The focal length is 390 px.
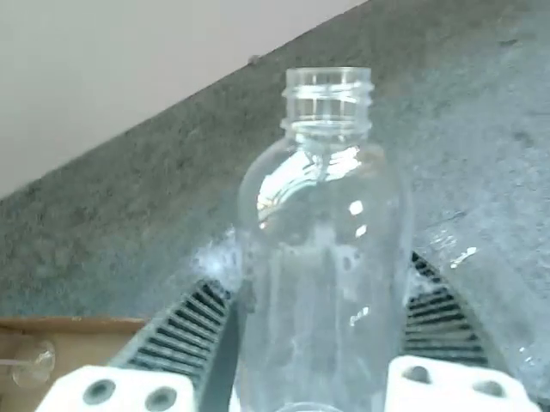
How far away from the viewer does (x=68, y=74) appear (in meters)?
0.316

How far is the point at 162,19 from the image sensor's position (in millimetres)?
317

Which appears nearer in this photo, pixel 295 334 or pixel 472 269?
pixel 295 334

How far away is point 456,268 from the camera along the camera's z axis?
30.8 centimetres

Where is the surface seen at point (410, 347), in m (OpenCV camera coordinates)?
(0.033, 0.034, 0.094)

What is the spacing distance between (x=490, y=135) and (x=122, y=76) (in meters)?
0.330

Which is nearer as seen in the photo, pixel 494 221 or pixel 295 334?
pixel 295 334

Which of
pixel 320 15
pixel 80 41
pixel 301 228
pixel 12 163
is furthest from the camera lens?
pixel 320 15

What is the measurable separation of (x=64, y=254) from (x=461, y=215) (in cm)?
35.4

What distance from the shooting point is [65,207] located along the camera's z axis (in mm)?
380

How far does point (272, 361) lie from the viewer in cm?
11.7

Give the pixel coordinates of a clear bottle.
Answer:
(322, 249)

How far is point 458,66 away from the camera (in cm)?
37.8

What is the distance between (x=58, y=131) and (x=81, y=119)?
2.3 centimetres

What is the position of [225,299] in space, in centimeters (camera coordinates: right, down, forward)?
(-1.5, 2.8, 11.8)

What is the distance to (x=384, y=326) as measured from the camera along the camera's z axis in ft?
0.357

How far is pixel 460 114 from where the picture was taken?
35.9 centimetres

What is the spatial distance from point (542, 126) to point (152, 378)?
1.268 ft
